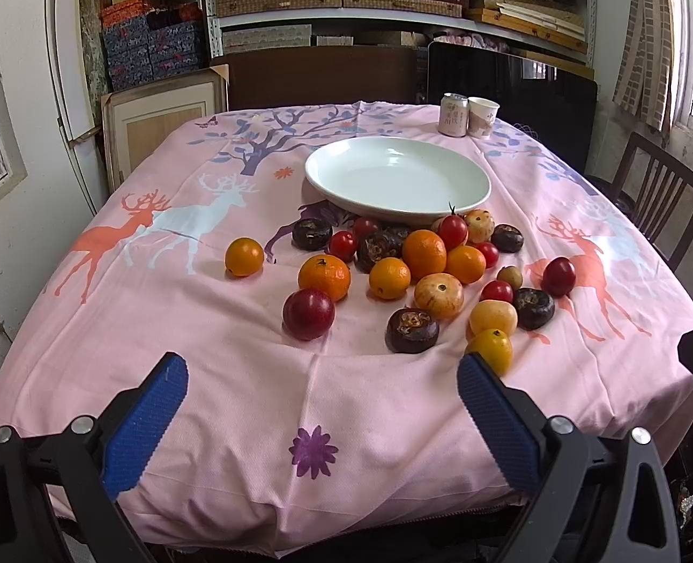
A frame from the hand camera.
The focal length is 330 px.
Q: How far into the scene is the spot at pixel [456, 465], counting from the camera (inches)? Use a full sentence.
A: The spot at pixel [456, 465] is at a depth of 6.9 in.
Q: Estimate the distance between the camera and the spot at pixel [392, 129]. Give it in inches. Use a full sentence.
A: In camera coordinates, the spot at pixel [392, 129] has a depth of 25.7 in.
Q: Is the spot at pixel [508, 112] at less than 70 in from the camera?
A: Yes
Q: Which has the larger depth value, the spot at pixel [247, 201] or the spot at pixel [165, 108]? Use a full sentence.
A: Given the spot at pixel [247, 201] and the spot at pixel [165, 108], the farther one from the lens is the spot at pixel [165, 108].
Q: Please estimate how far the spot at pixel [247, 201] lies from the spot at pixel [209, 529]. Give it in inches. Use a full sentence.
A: The spot at pixel [247, 201] and the spot at pixel [209, 529] sit about 15.0 in from each other.
